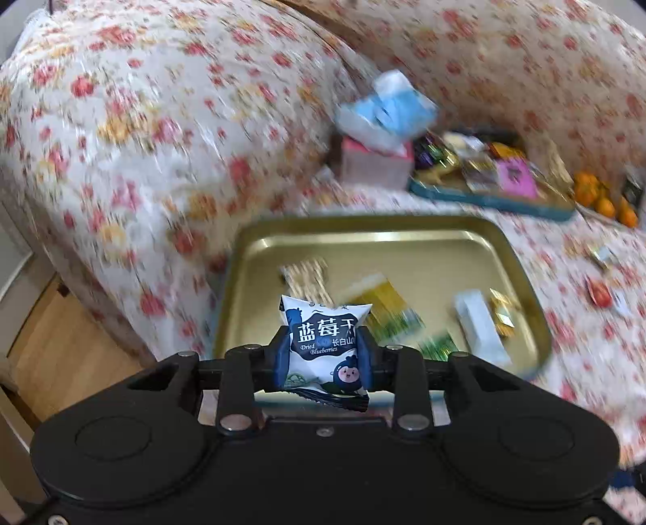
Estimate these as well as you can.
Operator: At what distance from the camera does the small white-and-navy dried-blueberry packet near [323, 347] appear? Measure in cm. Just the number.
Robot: 13.5
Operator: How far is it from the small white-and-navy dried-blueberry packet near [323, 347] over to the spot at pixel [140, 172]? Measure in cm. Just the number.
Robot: 18.4
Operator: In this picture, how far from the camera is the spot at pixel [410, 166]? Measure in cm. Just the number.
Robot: 38.9
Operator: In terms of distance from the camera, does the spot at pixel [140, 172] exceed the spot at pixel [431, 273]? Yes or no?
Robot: no
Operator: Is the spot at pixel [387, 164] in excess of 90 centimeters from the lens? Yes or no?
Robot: no
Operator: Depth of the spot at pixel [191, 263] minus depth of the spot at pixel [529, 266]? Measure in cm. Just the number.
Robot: -8.6
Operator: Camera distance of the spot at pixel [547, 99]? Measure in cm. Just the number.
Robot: 36.2
